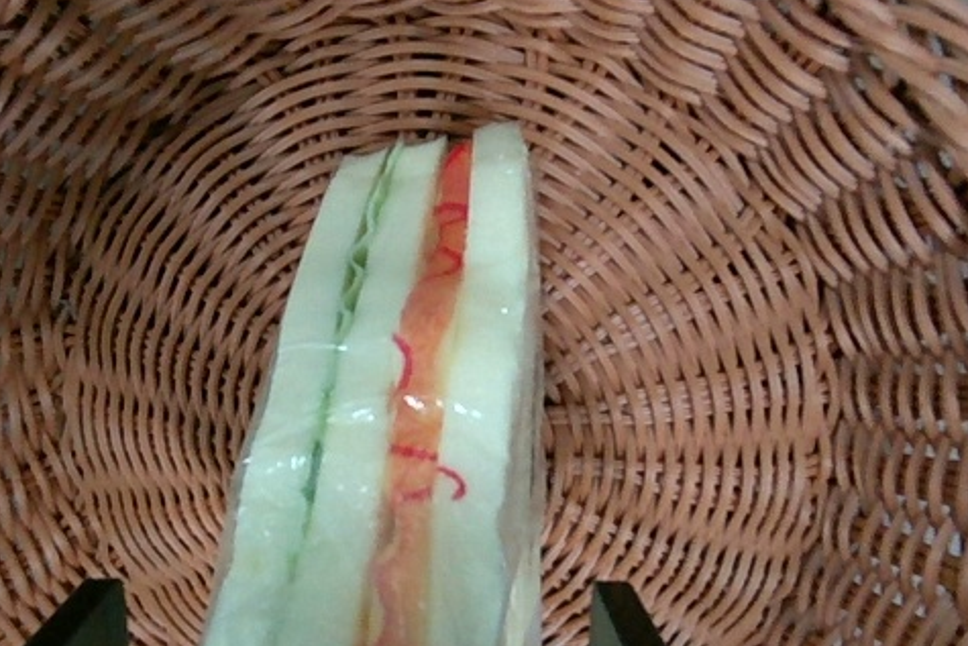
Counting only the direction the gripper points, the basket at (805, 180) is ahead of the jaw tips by 3.2 centimeters.
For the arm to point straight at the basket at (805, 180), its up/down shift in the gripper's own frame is 8.6 centimeters up.
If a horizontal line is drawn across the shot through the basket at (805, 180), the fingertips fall below it.
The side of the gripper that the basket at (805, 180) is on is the right.
